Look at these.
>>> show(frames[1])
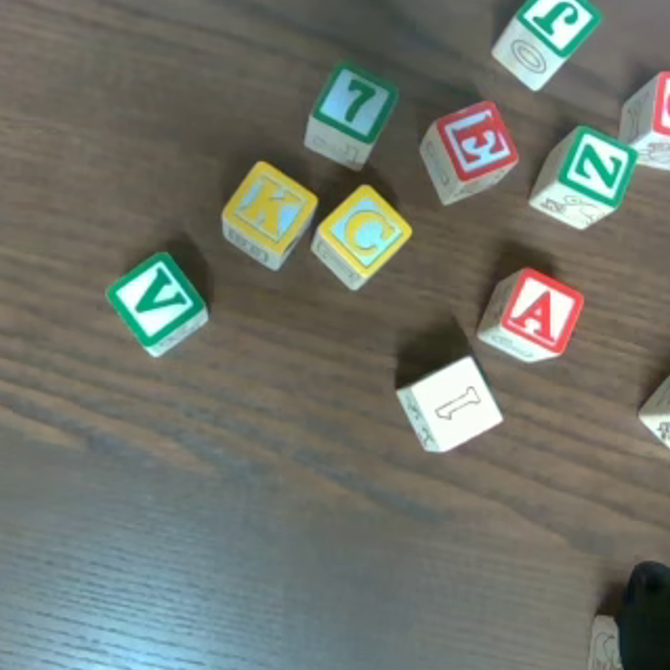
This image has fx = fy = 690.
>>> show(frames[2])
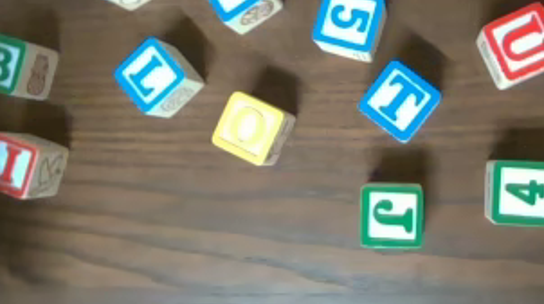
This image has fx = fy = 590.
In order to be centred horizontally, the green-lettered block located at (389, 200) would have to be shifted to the left.
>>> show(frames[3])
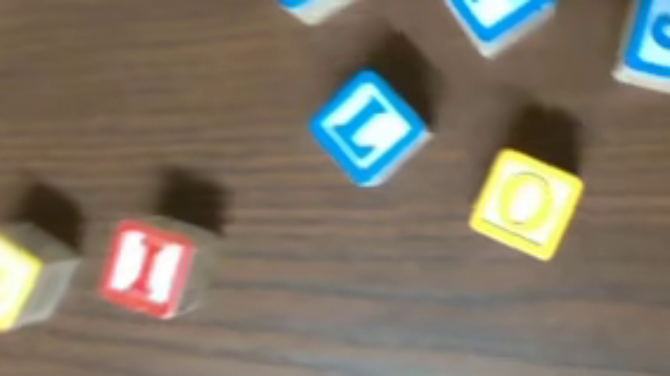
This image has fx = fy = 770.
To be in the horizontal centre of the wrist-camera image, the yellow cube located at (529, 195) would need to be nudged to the left.
